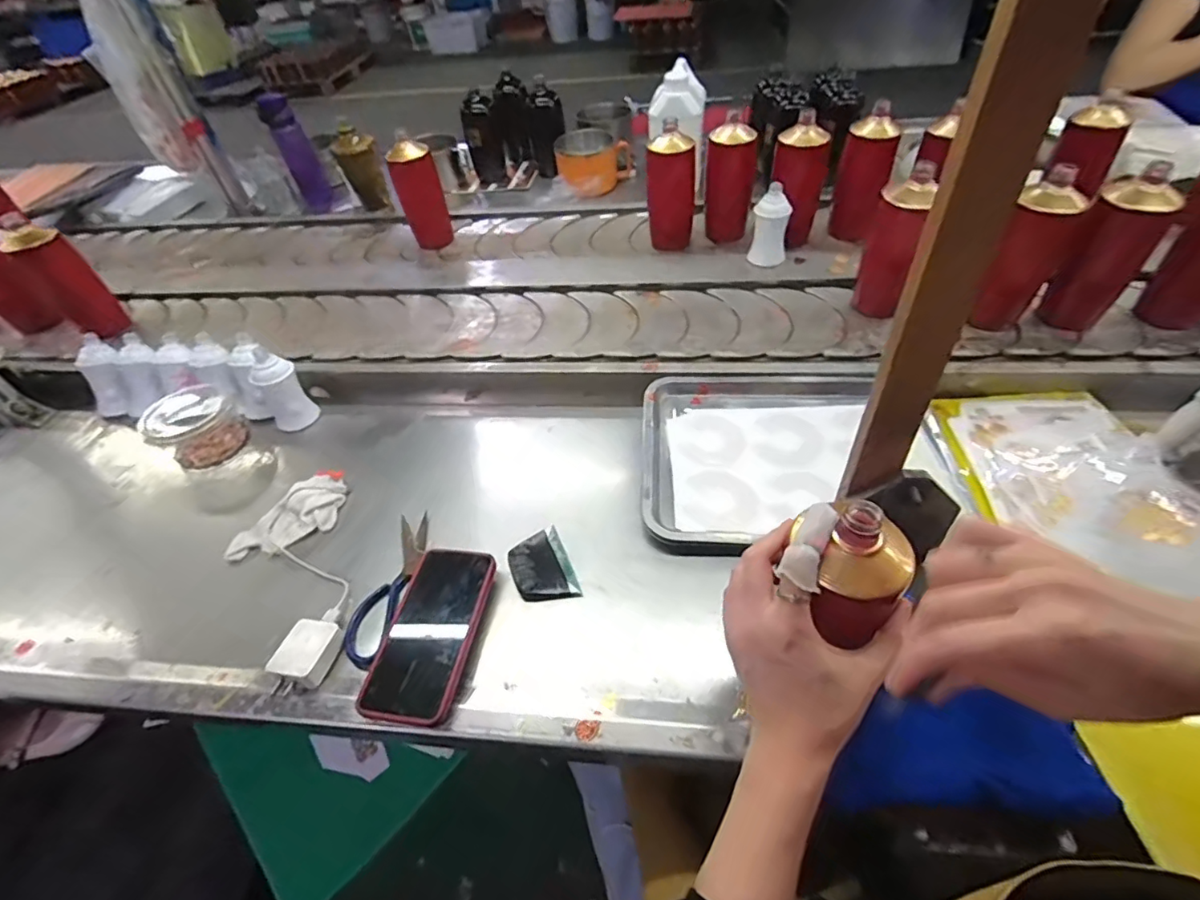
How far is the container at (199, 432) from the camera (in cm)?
75.8
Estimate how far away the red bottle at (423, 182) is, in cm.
101.9
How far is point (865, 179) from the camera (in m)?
0.850
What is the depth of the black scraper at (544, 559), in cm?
56.8
